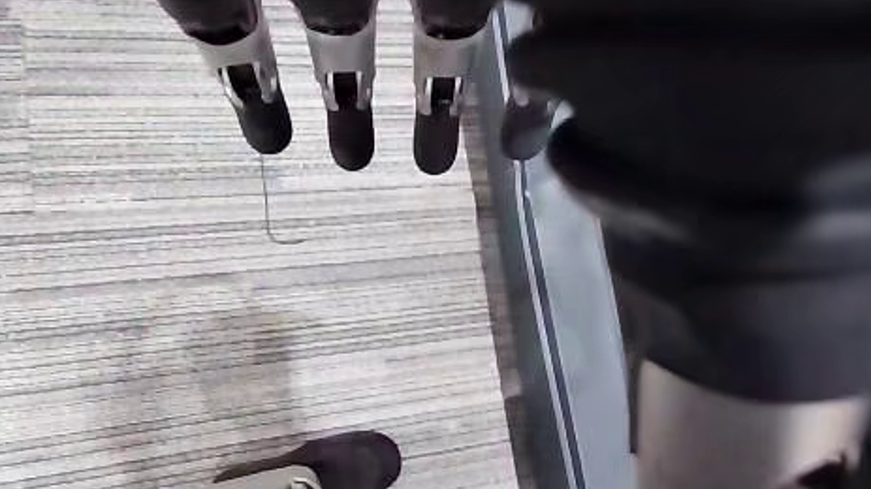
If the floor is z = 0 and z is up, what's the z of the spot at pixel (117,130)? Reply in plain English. Measured up from the floor, the spot at pixel (117,130) is at 0 millimetres.
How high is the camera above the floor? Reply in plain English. The camera is 587 millimetres above the floor.
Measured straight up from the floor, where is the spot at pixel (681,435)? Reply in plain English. The spot at pixel (681,435) is 515 millimetres above the floor.
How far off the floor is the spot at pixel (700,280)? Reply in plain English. Measured up from the floor, the spot at pixel (700,280) is at 533 millimetres.
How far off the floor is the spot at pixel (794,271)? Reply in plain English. Measured up from the floor, the spot at pixel (794,271) is at 539 millimetres.
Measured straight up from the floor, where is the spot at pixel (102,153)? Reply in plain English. The spot at pixel (102,153) is 0 millimetres above the floor.
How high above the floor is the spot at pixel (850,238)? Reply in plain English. Measured up from the floor, the spot at pixel (850,238) is at 543 millimetres.
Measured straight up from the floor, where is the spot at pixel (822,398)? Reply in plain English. Relative to the floor, the height of the spot at pixel (822,398) is 530 millimetres.
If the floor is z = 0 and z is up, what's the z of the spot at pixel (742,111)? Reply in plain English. Measured up from the floor, the spot at pixel (742,111) is at 545 millimetres.
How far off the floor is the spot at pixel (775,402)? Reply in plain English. Measured up from the floor, the spot at pixel (775,402) is at 527 millimetres.
